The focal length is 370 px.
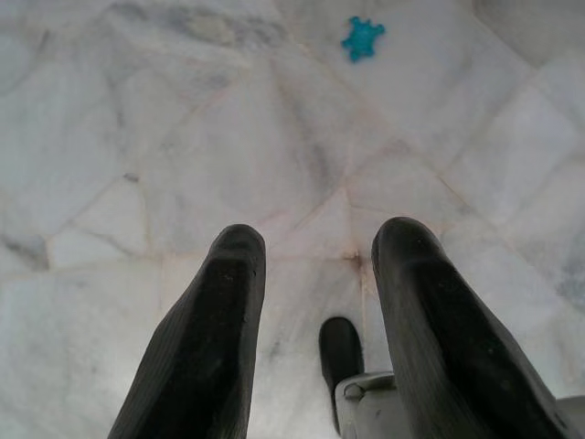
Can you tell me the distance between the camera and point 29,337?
0.673 meters

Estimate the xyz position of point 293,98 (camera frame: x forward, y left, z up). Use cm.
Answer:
(73.0, 0.5, 23.8)

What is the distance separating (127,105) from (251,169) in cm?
30.1

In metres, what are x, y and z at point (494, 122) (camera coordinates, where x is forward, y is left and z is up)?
(0.715, -0.384, 0.188)

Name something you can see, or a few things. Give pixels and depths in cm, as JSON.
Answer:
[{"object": "blue scrap", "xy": [363, 37], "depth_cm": 73.9}]

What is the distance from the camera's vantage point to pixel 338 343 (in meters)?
0.617

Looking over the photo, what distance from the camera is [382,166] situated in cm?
69.7

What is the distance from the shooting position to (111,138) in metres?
0.740

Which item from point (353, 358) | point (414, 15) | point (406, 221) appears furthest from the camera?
point (414, 15)

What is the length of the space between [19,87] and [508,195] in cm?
104.1

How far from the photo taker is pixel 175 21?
2.587 feet

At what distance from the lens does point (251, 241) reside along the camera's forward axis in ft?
0.299

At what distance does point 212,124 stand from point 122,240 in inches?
11.09

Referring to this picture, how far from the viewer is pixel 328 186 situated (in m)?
0.694

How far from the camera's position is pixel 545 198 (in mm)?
682

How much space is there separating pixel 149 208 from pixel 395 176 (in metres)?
0.468

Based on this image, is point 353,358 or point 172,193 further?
point 172,193

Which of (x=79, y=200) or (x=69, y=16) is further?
(x=69, y=16)
